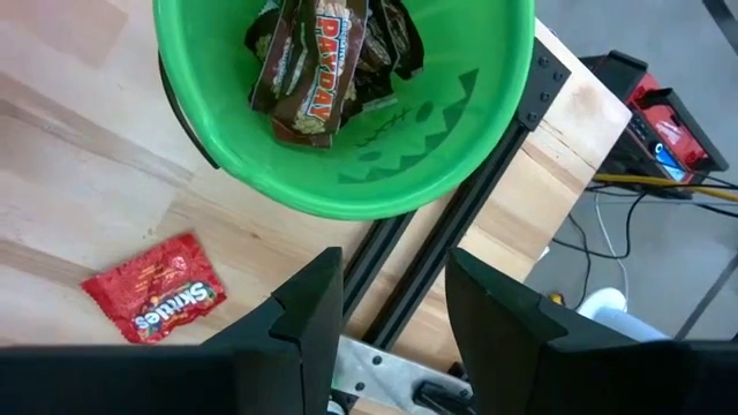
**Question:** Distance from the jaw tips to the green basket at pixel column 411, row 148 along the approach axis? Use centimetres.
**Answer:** Approximately 13.1 centimetres.

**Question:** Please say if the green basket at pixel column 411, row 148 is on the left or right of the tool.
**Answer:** The answer is right.

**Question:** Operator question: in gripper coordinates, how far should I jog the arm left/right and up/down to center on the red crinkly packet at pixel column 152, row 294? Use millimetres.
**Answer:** It's 176 millimetres to the left and 109 millimetres down.

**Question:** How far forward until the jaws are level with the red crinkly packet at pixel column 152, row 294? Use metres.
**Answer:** Something like 0.148 metres.

